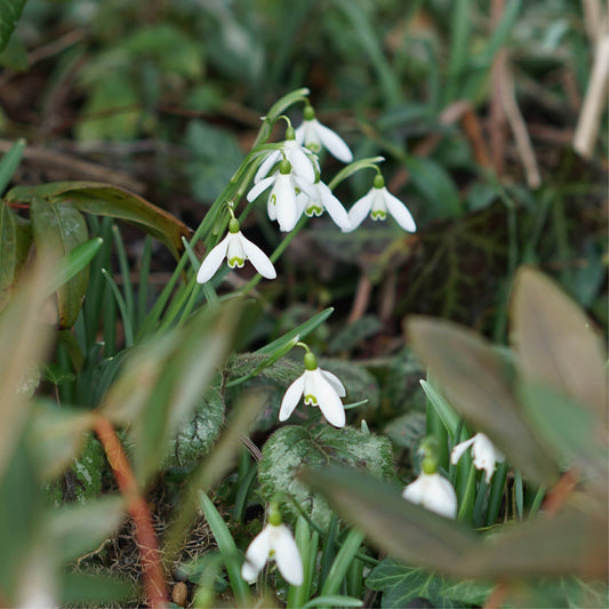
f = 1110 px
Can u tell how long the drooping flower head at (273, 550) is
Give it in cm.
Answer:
It comes to about 2.7 cm.
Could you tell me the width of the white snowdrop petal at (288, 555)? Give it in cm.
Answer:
roughly 0.8 cm
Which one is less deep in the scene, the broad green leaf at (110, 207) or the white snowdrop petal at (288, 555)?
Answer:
The white snowdrop petal, I think.
